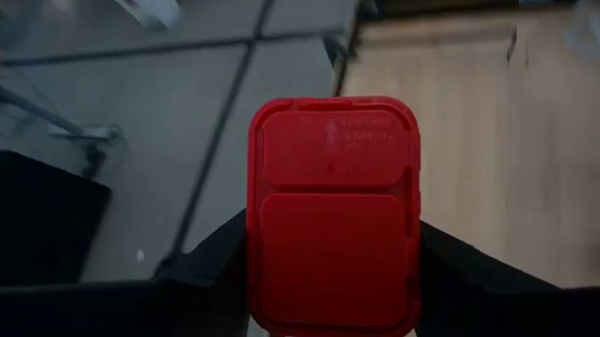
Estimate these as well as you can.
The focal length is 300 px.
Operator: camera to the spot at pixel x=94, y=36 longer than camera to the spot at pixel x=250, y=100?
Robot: Yes
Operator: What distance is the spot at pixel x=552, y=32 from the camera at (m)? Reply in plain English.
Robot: That's 0.51 m.
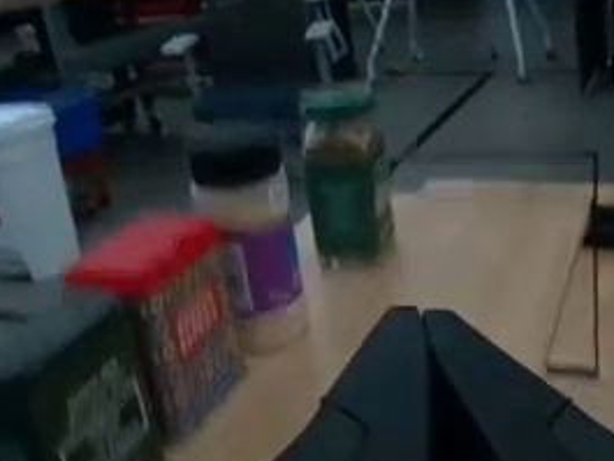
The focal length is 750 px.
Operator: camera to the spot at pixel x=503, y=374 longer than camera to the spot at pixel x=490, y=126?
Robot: No
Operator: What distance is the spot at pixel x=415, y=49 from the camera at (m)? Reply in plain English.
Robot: That's 5.36 m.
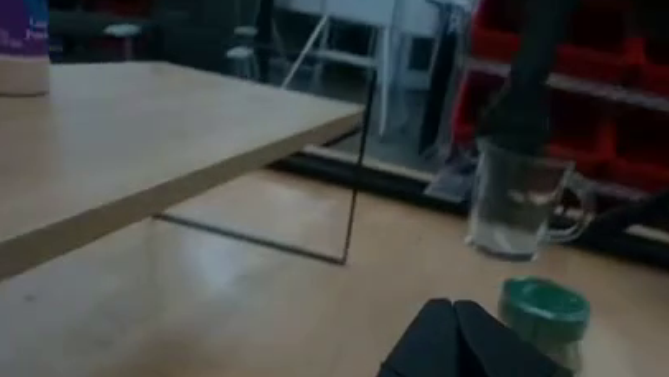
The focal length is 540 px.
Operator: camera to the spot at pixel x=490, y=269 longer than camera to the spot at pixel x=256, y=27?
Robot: No
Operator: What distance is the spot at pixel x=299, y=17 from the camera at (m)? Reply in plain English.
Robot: That's 5.49 m.
